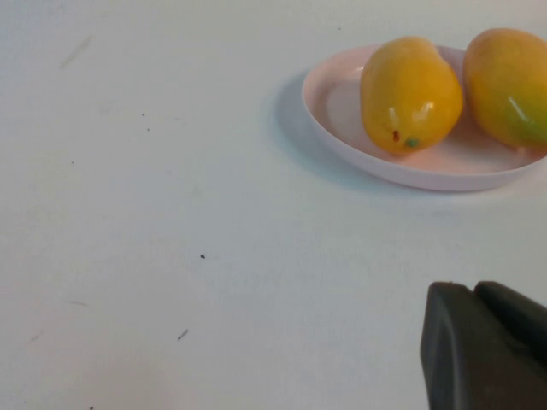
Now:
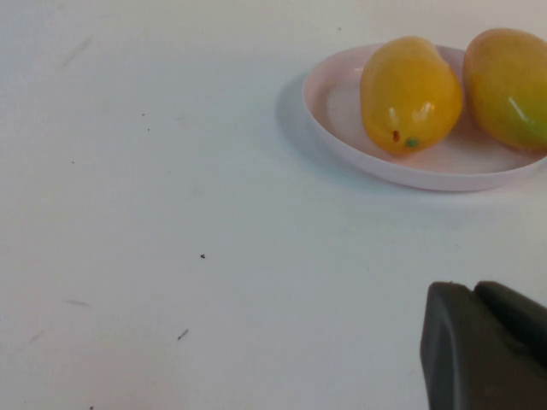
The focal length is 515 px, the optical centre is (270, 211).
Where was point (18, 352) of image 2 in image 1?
[17, 353]
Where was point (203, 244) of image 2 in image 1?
[203, 245]
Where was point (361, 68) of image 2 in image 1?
[360, 68]
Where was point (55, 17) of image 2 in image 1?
[54, 18]
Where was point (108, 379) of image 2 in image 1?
[107, 380]
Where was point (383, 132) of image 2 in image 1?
[383, 132]
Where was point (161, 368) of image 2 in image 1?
[160, 369]
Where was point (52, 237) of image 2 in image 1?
[51, 238]
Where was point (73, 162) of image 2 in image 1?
[72, 163]
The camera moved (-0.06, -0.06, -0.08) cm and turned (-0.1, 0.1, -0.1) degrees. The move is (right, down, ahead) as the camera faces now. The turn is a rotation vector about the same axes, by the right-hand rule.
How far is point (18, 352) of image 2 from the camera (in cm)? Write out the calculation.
In image 1: (17, 353)
Lens distortion: small
With the camera's turn undone = (17, 353) rotated by (0.1, -0.1, 0.1) degrees = (16, 352)
Shift in x = 16 − 18 = -2 px, too small to triangulate
Estimated depth ≈ 23.8 cm
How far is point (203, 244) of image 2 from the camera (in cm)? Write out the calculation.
In image 1: (203, 245)
Lens distortion: small
With the camera's turn undone = (203, 245) rotated by (0.1, -0.1, 0.1) degrees = (202, 244)
Shift in x = 202 − 203 = -1 px, too small to triangulate
Estimated depth ≈ 29.0 cm
